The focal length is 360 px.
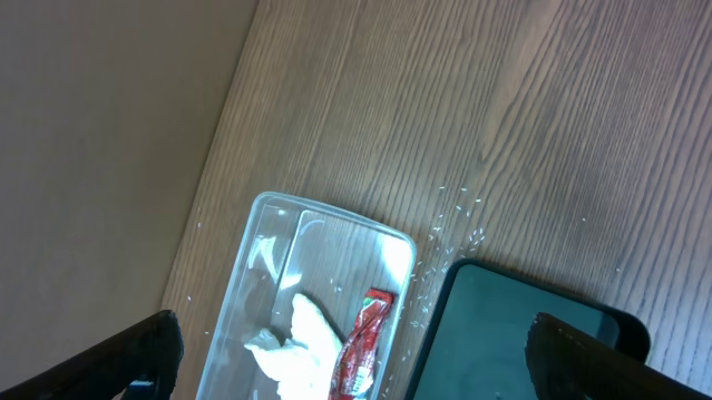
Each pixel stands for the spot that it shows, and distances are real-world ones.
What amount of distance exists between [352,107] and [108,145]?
0.948 feet

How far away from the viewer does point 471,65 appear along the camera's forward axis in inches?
17.04

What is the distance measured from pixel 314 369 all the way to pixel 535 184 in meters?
0.337

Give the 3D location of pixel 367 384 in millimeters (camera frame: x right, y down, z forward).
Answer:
(13, 219, 426)

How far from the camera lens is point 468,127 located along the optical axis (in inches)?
16.81

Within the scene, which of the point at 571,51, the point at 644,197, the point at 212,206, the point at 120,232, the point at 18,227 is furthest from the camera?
the point at 212,206

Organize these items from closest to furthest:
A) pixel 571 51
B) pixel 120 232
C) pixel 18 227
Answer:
1. pixel 18 227
2. pixel 571 51
3. pixel 120 232

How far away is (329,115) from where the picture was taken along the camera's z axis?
484mm

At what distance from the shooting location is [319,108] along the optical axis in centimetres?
49.0

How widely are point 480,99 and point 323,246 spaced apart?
26.4cm

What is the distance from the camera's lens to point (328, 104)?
486mm

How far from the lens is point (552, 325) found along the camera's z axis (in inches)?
3.32

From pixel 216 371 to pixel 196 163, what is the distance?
28.9 cm

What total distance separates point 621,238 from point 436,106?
24.3 centimetres

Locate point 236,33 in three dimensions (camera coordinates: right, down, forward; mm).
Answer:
(-175, -244, 526)

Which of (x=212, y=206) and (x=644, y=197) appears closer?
(x=644, y=197)

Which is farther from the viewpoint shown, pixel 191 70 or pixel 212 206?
pixel 212 206

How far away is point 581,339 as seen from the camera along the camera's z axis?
0.247 feet

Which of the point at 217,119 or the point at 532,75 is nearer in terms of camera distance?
the point at 532,75

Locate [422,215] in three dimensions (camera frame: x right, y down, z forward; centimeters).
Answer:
(8.0, 1.9, 43.4)

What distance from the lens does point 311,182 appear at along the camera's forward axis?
48.4cm

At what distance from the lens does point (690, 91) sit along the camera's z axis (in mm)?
364

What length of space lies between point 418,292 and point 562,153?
223mm
